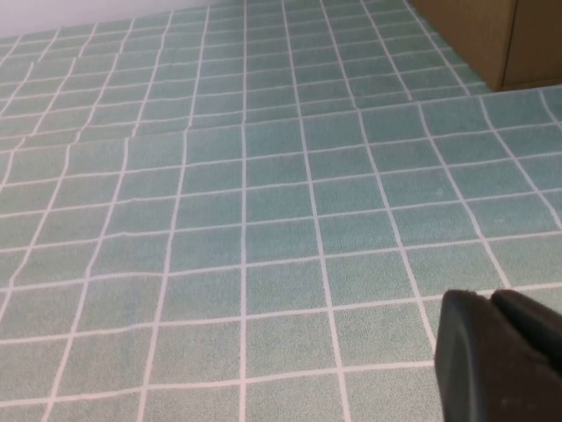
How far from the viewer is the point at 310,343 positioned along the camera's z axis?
0.270m

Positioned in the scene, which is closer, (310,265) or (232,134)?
(310,265)

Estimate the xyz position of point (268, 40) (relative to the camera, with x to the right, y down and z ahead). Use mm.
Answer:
(-8, -193, 583)

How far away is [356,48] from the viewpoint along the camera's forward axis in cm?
54.2

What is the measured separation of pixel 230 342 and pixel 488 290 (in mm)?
139

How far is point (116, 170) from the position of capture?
41.1 centimetres

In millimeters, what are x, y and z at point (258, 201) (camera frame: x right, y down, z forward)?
(-11, -11, 363)

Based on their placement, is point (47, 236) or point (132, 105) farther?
point (132, 105)

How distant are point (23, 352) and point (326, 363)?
0.160 meters

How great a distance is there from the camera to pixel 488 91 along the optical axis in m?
0.441

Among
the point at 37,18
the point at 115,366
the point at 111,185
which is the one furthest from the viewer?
the point at 37,18

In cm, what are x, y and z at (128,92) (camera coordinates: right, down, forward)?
(-14.1, -12.0, 51.5)

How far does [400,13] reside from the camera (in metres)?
0.604

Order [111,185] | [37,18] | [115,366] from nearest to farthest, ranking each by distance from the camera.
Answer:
1. [115,366]
2. [111,185]
3. [37,18]

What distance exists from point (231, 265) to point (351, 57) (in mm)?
297

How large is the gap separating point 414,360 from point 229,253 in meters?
0.127

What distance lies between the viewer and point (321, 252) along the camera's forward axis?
319 millimetres

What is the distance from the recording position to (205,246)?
33.3 centimetres

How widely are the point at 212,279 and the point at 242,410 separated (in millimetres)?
87

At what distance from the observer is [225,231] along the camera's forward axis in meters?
0.343

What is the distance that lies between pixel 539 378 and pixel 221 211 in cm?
29.2

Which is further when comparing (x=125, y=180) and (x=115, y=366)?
(x=125, y=180)

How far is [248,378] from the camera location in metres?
0.258
